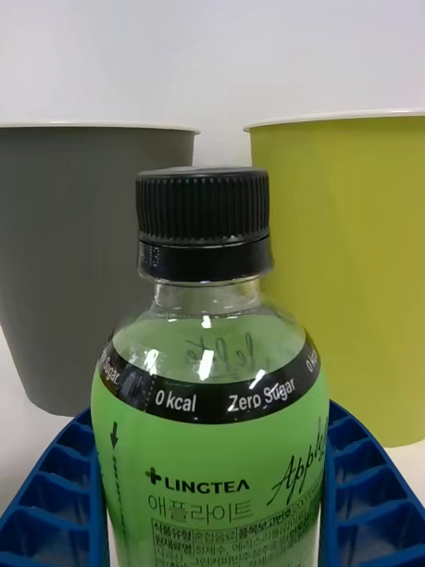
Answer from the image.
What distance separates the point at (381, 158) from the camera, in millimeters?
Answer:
191 mm.
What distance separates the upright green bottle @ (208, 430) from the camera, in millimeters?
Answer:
80 mm.
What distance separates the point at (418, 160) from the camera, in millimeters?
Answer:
186 mm.
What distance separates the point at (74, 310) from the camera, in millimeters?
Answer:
258 mm.
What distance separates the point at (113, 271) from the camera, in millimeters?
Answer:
252 mm.
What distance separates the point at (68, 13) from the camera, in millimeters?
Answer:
354 mm.
